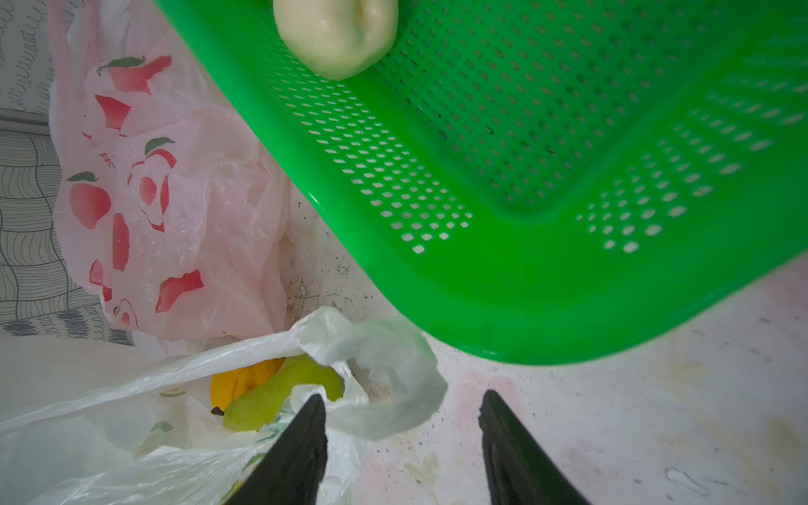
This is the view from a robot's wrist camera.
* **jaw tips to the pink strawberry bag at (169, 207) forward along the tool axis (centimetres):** 15.5
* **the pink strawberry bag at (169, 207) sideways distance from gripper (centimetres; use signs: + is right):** -19.0
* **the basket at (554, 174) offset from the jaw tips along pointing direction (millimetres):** 104
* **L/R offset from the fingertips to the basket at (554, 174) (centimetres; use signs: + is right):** 8.9
